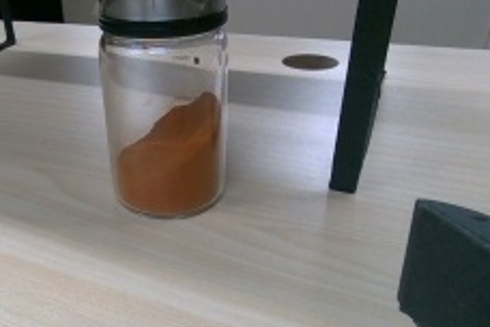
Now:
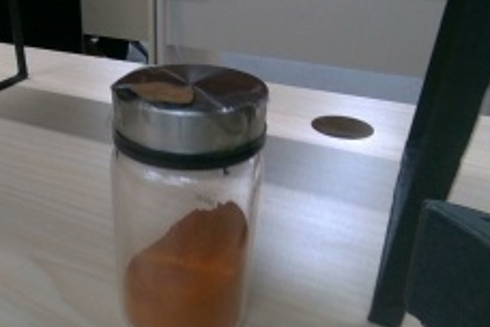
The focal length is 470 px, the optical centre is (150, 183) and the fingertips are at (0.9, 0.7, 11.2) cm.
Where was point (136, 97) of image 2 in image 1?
out of view
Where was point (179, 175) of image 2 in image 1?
[157, 46]
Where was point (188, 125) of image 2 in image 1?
out of view
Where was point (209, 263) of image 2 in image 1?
[189, 141]
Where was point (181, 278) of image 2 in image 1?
[166, 156]
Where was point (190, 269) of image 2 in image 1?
[173, 148]
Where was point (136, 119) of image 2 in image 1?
out of view
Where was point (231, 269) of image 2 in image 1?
[208, 139]
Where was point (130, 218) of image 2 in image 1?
[118, 109]
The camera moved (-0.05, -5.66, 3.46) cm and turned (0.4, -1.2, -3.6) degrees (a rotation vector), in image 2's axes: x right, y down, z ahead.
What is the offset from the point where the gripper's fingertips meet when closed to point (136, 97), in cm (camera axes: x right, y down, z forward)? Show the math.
In image 1: out of view, so can't triangulate
Estimated depth: about 17.0 cm
Right of the camera = (x - centre x) * depth / focal length = (136 - 150) * 17.0 / 470 = -0.5 cm
Down from the camera = (y - centre y) * depth / focal length = (97 - 183) * 17.0 / 470 = -3.1 cm
From the fingertips = (right, down, depth) - fingertips = (-0.5, -3.1, 17.0) - (0.9, 0.7, 11.2) = (-1.4, -3.8, 5.8) cm
Between the fingers? no
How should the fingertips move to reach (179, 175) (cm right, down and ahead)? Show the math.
In image 1: (157, 46)
Lens distortion: small
With the camera's turn undone = (157, 46) rotated by (-0.4, 1.2, 3.6) degrees = (175, 50)
Disparity in y = 50 - 175 = -125 px
Pixels from centre = 50 - 183 = -133 px
Depth = (focal length * move down - pixels from centre * move ahead) / disparity = (470 * (-5.66) - (-133) * 3.46) / (-125) = (-2660.2 - (-460.18)) / (-125) = -2200.02 / (-125) = 17.6 cm
Right of the camera = (x - centre x) * depth / focal length = (179 - 150) * 17.6 / 470 = 1.1 cm
Down from the camera = (y - centre y) * depth / focal length = (175 - 183) * 17.6 / 470 = -0.3 cm
From the fingertips = (right, down, depth) - fingertips = (1.1, -0.3, 17.6) - (0.9, 0.7, 11.2) = (0.2, -1.0, 6.4) cm
Between the fingers? no
